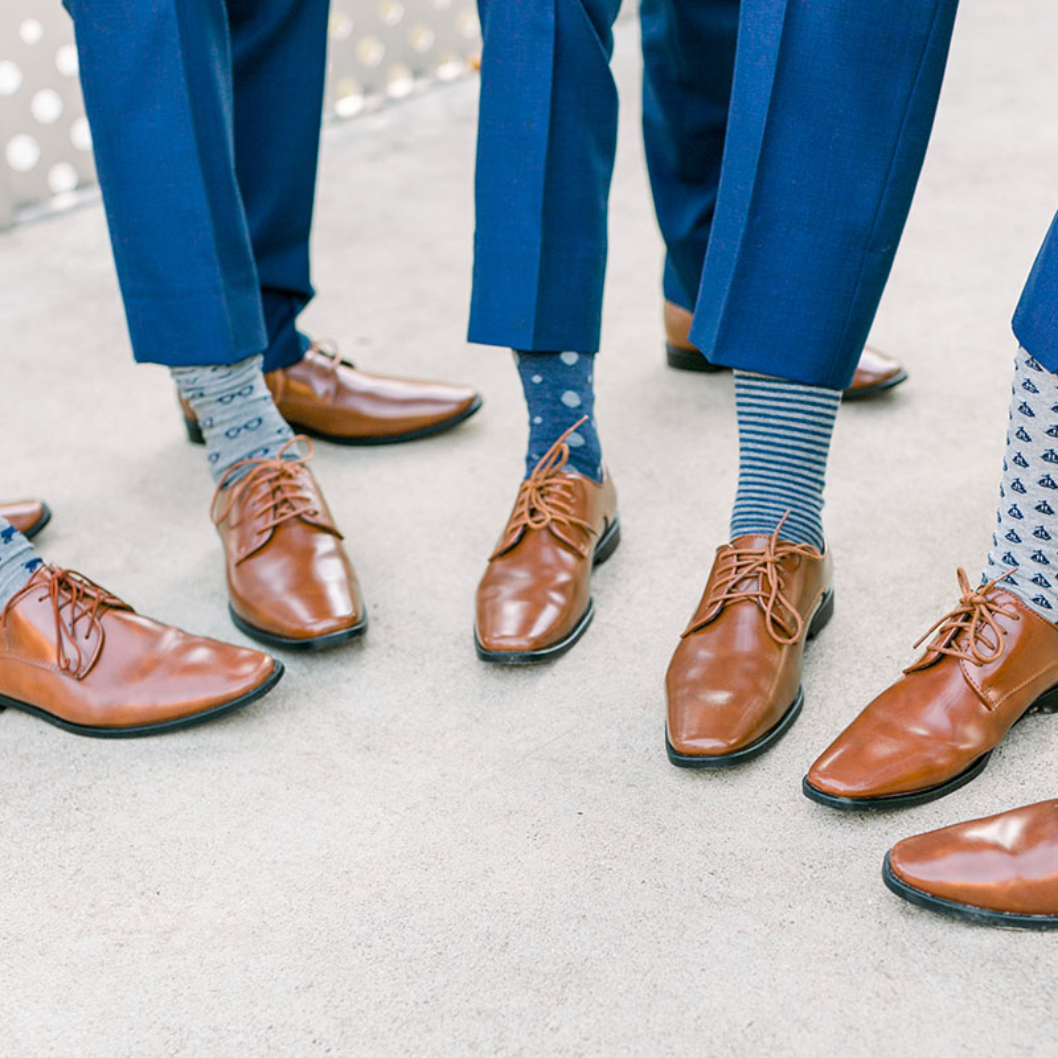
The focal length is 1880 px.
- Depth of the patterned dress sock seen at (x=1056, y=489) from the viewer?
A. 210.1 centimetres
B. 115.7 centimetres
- B.
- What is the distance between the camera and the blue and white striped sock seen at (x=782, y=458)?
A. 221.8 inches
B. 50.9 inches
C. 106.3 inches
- B.
